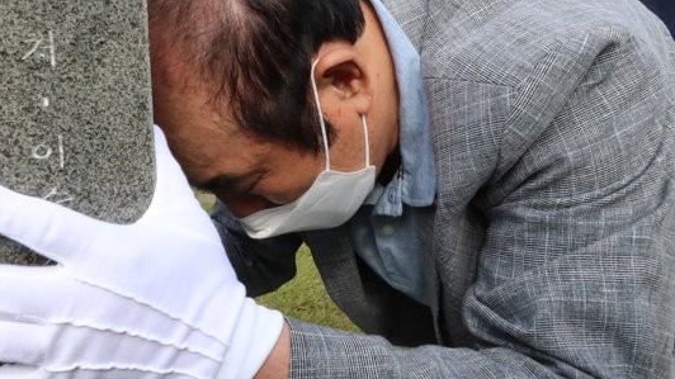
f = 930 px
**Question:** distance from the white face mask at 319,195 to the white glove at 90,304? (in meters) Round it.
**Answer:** 0.24 meters

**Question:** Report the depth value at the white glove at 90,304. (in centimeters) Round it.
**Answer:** 55 centimeters

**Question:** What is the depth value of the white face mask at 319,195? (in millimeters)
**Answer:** 730 millimeters

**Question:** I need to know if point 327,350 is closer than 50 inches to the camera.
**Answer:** yes

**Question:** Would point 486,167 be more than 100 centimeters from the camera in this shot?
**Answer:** no

